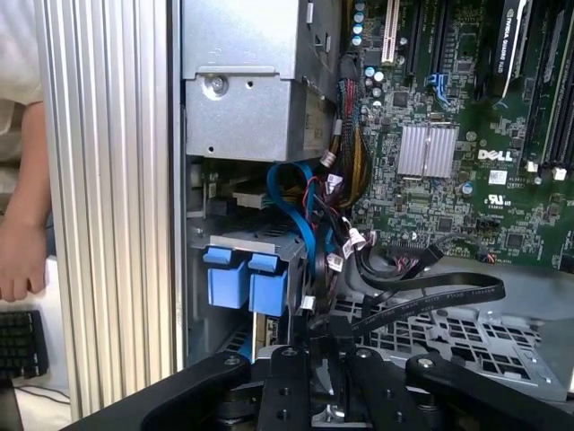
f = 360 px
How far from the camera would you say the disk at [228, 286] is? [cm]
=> Around 23.0 cm.
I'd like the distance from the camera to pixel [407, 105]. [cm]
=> It's about 30.2 cm away.
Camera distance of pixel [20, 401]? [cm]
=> 66.9 cm from the camera.
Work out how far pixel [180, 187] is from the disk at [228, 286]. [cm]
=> 7.0 cm or so.
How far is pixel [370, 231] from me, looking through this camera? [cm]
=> That's 33.1 cm.
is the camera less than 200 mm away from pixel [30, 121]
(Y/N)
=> N
